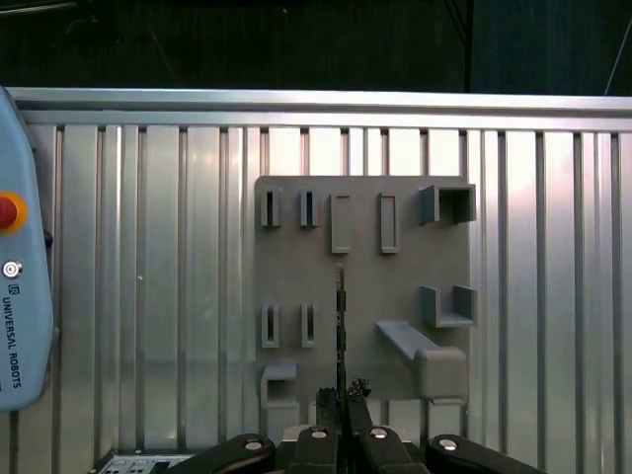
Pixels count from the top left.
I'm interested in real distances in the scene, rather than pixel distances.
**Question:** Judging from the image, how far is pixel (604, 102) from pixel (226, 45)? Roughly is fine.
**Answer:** Around 109 cm.

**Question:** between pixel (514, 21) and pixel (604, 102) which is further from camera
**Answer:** It's pixel (514, 21).

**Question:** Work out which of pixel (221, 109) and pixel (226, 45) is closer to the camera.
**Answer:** Pixel (221, 109), by the look of it.

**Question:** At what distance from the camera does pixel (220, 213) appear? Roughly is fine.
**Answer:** Looks like 38 cm.

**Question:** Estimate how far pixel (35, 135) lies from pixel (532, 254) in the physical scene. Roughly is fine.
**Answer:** I get 50 cm.

